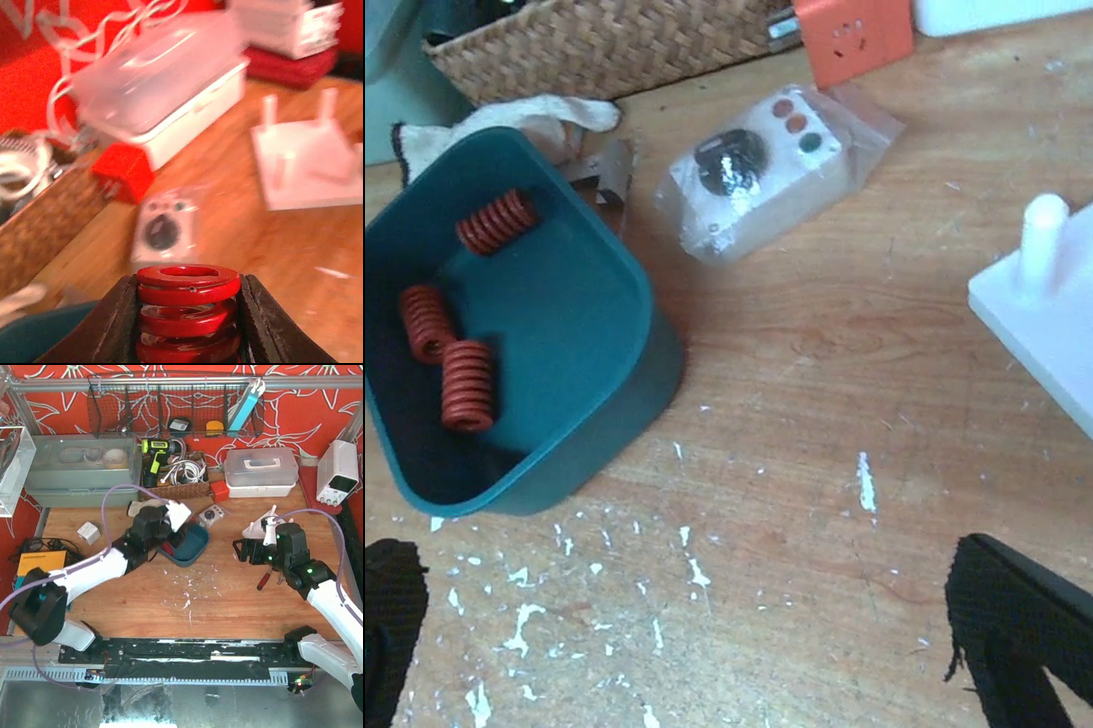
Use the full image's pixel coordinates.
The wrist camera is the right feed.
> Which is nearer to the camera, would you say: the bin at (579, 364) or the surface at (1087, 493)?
the surface at (1087, 493)
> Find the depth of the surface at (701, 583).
278 mm
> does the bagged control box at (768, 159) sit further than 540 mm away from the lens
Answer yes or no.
no
